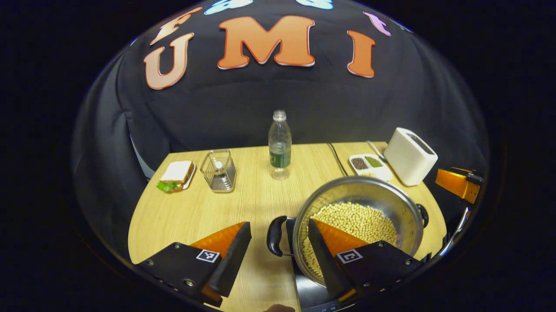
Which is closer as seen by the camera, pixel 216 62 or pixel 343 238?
pixel 343 238

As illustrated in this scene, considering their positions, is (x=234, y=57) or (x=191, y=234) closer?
(x=191, y=234)

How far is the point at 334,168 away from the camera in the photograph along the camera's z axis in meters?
0.45

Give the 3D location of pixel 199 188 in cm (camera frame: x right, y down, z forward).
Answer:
(-25.6, 11.1, 39.3)

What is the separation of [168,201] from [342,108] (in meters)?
0.78

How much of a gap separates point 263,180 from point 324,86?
457mm

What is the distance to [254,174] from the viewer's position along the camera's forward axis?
44.1cm

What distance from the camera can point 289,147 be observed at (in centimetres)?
35.2

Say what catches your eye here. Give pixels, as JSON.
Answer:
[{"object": "induction cooktop", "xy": [309, 290]}]

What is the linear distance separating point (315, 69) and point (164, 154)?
3.031 feet

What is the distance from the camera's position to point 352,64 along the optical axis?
373 millimetres

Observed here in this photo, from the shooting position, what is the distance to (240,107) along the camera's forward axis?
1.662 feet

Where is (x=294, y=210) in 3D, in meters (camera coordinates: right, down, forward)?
(0.041, 0.147, 0.318)

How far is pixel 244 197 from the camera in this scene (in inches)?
14.33

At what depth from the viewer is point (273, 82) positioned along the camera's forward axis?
441 millimetres

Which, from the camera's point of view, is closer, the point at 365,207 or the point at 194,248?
the point at 194,248

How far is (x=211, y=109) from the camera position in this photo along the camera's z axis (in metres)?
0.50

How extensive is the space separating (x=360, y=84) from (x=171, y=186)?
849 millimetres
